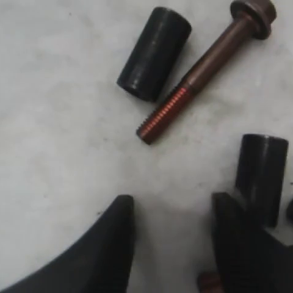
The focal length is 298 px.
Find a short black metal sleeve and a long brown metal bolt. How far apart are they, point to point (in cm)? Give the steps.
Short black metal sleeve: at (261, 177), depth: about 11.6 cm
Long brown metal bolt: at (205, 70), depth: about 12.1 cm
Difference in the image plane: about 4.8 cm
Depth difference = 12.1 - 11.6 = 0.5 cm
Distance = sqrt(difference in the image plane^2 + depth difference^2) = sqrt(4.8^2 + 0.5^2) = 4.8 cm
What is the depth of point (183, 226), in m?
0.128
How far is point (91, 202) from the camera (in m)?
0.127
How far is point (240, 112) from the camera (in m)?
0.133
